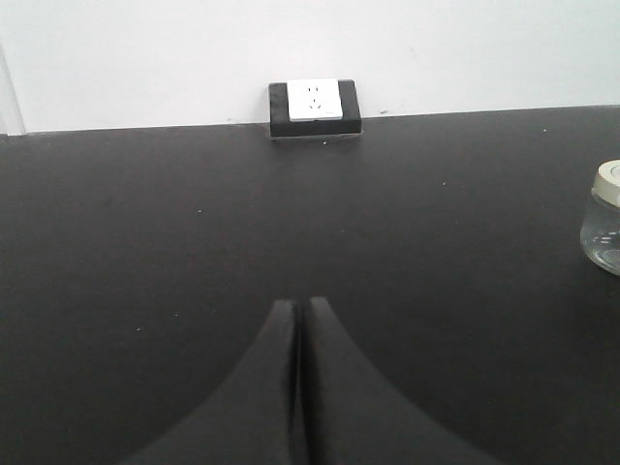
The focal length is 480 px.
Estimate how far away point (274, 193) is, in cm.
57.4
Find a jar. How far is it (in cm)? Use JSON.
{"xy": [602, 220], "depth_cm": 39.1}
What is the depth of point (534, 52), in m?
0.822
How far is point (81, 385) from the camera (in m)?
0.312
